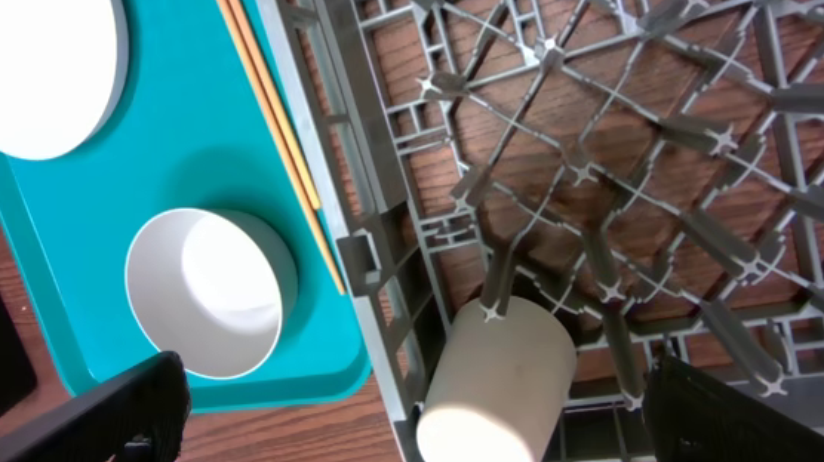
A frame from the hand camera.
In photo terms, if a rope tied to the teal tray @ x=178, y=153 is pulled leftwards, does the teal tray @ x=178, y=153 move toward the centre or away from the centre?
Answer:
away from the centre
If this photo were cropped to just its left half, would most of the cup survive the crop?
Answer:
yes
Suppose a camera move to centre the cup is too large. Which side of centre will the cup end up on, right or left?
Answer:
right
